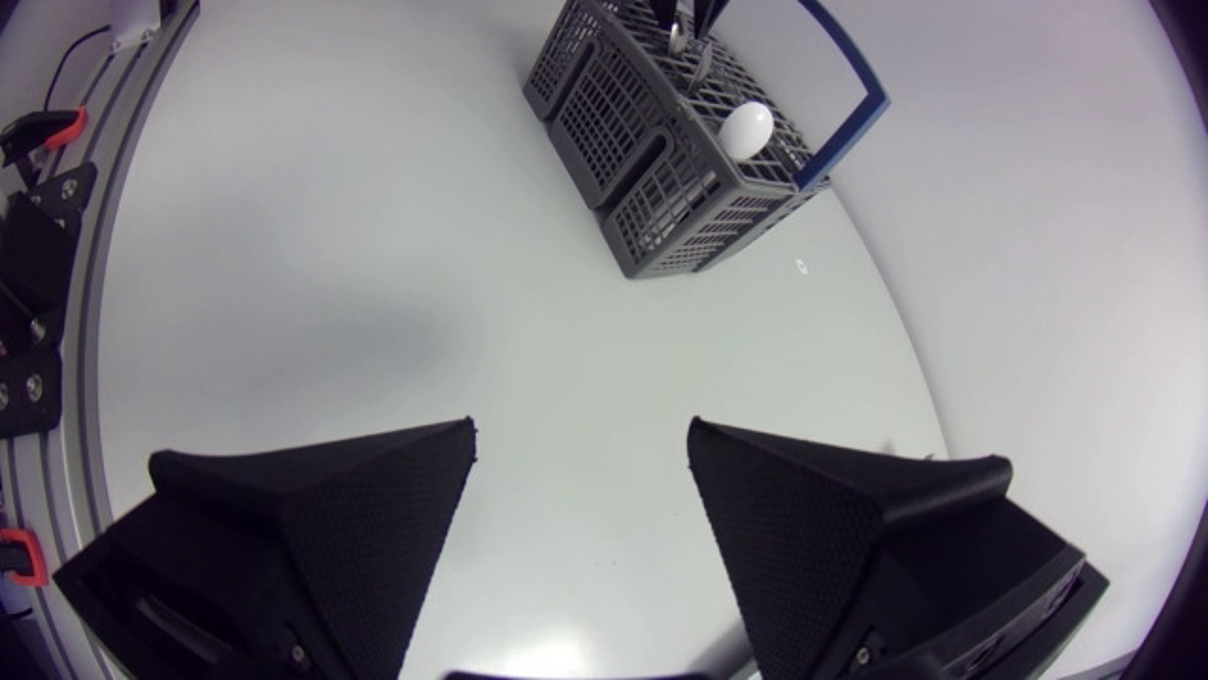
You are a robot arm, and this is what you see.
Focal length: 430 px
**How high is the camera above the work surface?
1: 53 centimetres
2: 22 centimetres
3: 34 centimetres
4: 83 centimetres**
2

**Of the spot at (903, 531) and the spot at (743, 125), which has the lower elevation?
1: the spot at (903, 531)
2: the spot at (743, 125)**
2

